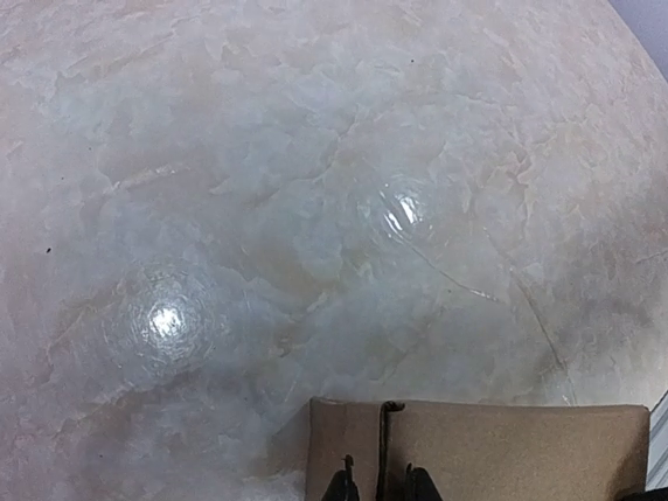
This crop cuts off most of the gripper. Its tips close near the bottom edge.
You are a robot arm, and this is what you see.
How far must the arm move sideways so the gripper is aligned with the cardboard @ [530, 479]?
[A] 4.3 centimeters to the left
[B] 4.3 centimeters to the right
B
